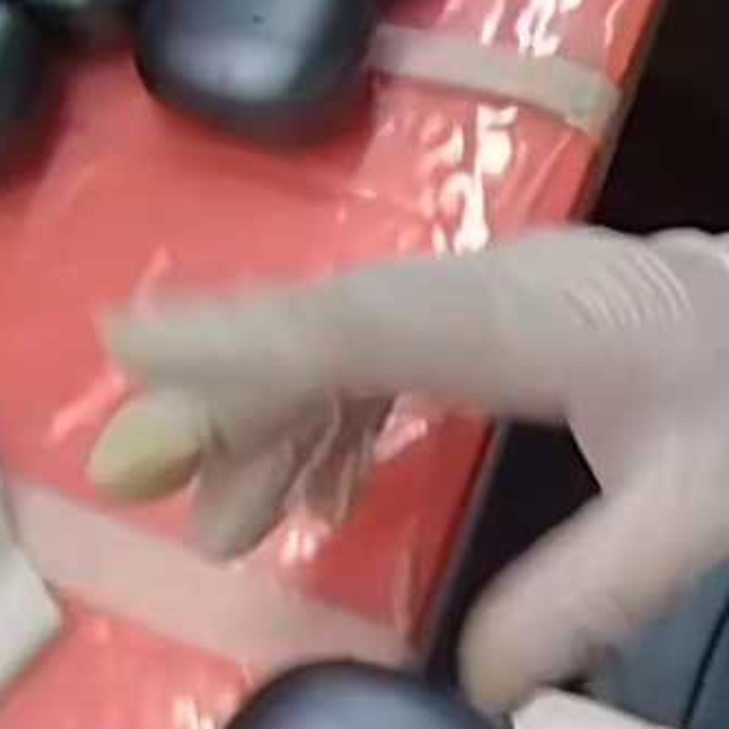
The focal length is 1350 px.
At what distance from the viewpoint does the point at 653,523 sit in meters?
0.242

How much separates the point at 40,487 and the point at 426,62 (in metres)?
0.150

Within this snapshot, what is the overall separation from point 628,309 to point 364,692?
0.082 m

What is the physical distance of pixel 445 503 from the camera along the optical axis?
0.299 metres

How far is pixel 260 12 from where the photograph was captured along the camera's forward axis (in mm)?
344

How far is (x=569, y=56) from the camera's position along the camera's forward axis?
1.200 feet

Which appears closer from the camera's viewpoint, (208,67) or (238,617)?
(238,617)

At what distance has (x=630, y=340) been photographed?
0.230m

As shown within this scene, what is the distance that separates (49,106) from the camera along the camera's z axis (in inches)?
14.01

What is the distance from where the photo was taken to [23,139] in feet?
1.158

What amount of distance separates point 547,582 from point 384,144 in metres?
0.151

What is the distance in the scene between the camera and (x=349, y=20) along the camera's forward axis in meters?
0.346

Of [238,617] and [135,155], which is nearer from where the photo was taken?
[238,617]

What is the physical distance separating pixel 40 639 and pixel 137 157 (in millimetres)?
130

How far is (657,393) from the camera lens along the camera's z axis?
234mm

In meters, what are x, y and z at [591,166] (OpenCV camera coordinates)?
(0.059, -0.051, 0.356)

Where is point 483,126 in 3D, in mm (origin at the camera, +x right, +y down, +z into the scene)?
(31, -61, 355)

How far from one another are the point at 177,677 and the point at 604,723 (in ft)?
0.431

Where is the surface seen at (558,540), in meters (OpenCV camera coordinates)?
(0.036, 0.032, 0.245)

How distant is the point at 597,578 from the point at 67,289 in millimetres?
164
